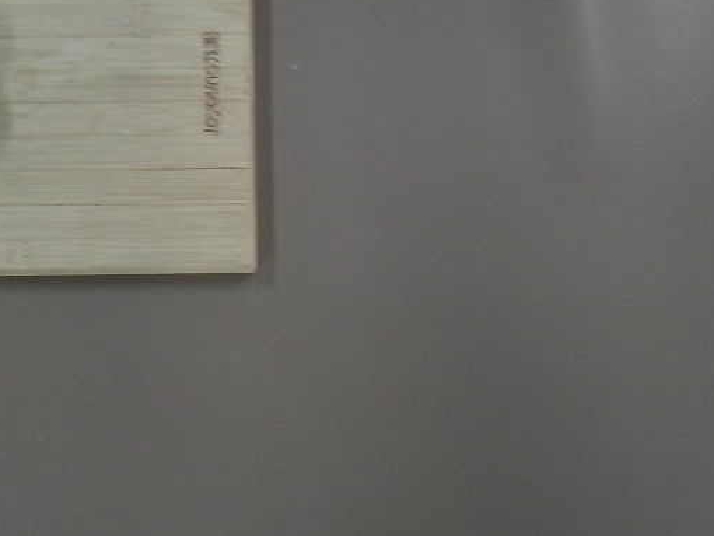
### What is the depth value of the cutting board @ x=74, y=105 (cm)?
41.6

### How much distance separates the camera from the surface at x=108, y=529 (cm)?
38.9

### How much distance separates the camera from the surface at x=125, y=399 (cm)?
40.1

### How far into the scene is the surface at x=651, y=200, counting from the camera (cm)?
42.0

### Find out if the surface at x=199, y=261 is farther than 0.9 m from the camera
No.

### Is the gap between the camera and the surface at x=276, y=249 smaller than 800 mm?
Yes.

